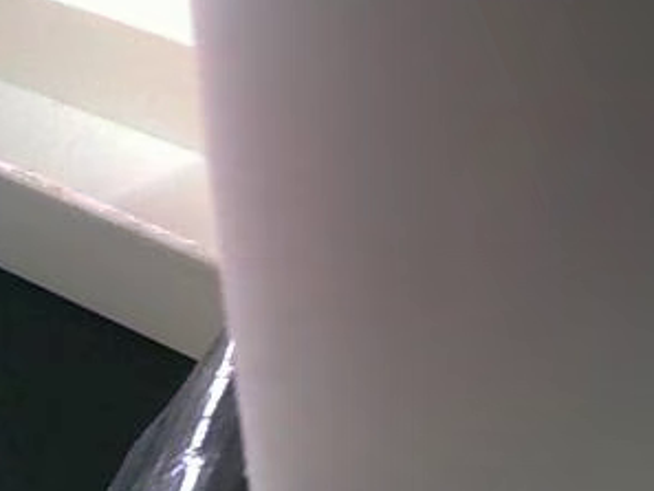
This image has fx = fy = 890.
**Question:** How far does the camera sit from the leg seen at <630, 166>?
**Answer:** About 4.5 centimetres.

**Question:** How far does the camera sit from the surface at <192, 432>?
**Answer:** About 7.2 centimetres.

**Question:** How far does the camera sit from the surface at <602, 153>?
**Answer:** About 4.5 centimetres.

